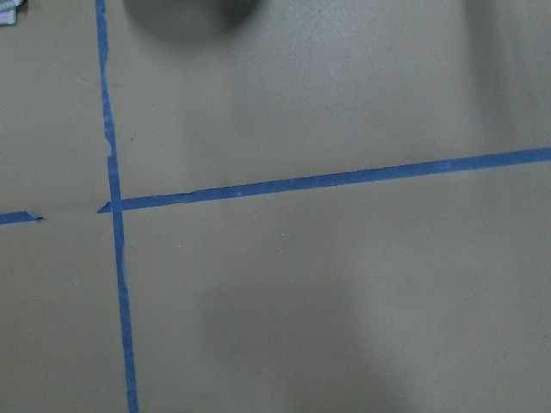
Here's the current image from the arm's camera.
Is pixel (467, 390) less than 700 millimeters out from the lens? yes
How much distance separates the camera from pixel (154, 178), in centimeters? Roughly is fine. approximately 35 centimeters
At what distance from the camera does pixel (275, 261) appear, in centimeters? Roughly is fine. approximately 33 centimeters
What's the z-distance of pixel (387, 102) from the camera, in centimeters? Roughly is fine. approximately 32 centimeters
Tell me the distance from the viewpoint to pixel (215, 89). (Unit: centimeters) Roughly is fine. approximately 34 centimeters
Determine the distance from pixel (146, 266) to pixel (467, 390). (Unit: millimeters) approximately 279 millimeters
